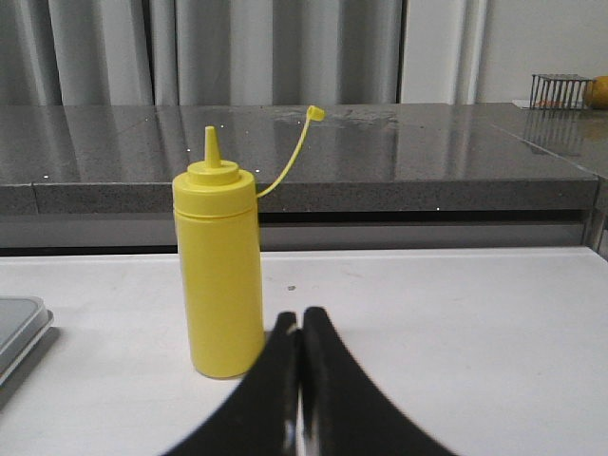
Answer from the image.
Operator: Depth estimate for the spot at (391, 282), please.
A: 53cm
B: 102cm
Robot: A
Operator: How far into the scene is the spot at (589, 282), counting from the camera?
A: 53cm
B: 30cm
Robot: A
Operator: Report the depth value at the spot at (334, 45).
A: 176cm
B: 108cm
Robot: B
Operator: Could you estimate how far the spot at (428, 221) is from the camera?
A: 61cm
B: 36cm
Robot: A
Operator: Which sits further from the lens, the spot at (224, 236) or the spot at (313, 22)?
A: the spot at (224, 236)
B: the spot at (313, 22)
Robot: B
